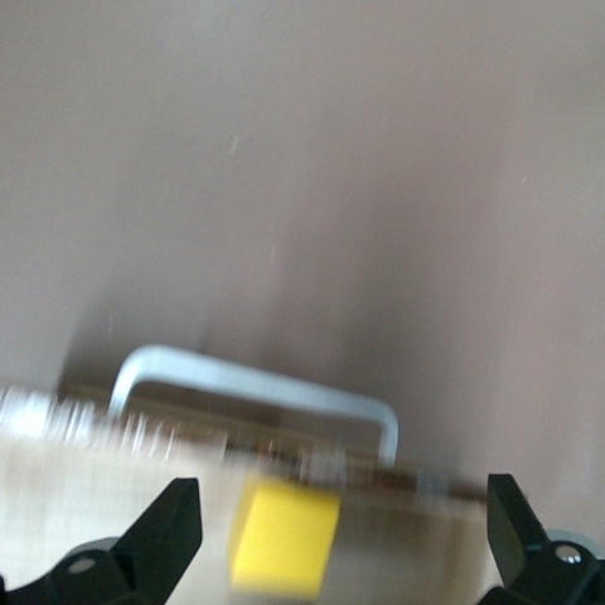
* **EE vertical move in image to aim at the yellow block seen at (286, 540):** Down.
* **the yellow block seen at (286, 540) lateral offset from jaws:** 4.3 cm to the left.
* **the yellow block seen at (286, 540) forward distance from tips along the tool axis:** 11.3 cm.
